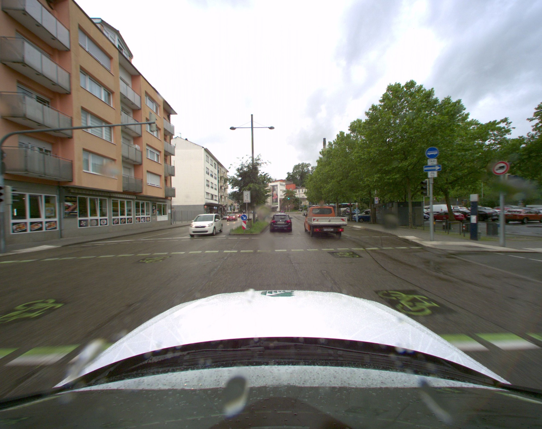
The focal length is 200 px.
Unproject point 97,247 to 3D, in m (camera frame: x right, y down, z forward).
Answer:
(-9.09, 1.72, 10.42)

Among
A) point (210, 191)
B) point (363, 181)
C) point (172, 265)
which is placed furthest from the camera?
point (210, 191)

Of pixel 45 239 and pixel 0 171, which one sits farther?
pixel 45 239

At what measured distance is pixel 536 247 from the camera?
912cm

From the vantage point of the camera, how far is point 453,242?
10044 millimetres

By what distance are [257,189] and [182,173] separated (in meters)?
36.5

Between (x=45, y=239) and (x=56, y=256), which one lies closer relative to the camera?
(x=56, y=256)

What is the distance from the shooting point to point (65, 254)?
8.67 meters

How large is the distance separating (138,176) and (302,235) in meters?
18.9

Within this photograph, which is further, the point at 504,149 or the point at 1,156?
the point at 504,149

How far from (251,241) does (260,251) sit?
2550 millimetres

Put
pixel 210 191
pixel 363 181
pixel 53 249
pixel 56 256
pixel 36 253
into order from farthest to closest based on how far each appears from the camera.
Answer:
pixel 210 191 → pixel 363 181 → pixel 53 249 → pixel 36 253 → pixel 56 256

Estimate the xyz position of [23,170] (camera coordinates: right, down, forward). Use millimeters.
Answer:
(-13568, -2280, 10963)

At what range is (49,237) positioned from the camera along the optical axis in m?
13.0

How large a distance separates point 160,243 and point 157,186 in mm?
17384

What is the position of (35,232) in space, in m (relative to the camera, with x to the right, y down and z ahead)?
(-14.50, 1.14, 12.31)

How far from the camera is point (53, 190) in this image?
13.4 meters

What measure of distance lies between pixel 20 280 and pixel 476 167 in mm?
38812

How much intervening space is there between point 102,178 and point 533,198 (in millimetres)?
96965

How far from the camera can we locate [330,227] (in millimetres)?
12857

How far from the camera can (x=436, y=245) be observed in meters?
9.24

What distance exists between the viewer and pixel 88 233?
1596cm

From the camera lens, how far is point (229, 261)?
642 centimetres
